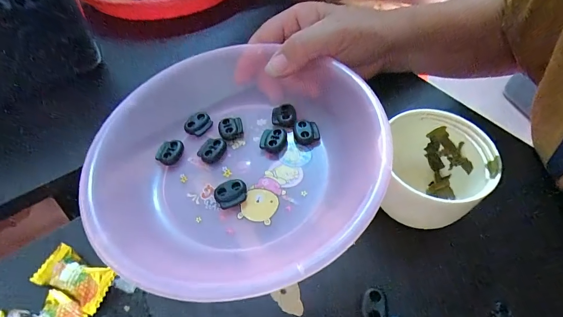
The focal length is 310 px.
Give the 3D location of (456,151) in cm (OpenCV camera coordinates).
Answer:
(11.7, -0.5, 21.1)

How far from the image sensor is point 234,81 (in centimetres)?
26.9

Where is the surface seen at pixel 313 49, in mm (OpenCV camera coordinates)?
(24, -80, 232)

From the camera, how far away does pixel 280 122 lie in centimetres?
24.3

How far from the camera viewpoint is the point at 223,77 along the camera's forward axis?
0.27m

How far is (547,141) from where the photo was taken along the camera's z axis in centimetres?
22.4

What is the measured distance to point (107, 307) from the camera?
180 mm

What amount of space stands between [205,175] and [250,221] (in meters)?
0.05

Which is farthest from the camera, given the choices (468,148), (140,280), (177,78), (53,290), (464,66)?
(464,66)

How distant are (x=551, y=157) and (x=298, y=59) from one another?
19.1cm

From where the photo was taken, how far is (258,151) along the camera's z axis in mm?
233

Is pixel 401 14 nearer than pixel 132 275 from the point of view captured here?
No

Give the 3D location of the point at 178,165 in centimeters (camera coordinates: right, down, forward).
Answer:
(-7.7, 0.5, 23.6)

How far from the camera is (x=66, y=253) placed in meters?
0.19

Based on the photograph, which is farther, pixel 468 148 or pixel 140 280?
pixel 468 148

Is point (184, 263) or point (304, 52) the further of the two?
point (304, 52)

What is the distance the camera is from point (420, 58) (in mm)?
292

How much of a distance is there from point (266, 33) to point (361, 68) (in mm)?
86

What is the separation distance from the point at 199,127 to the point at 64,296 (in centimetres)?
13.9

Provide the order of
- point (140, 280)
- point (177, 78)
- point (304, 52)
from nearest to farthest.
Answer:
point (140, 280) → point (304, 52) → point (177, 78)

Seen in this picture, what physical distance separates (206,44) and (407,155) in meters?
0.28

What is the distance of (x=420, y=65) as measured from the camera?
0.30m

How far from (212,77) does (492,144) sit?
20.9 centimetres
